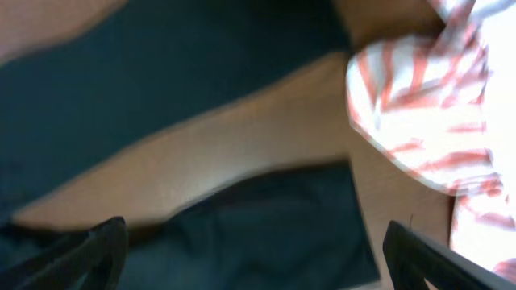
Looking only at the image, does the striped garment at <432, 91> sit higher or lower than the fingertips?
higher

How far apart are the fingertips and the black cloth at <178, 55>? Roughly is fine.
20 centimetres

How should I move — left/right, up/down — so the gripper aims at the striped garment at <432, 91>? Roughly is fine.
13 centimetres right; 3 centimetres up

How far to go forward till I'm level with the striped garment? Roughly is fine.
12 centimetres

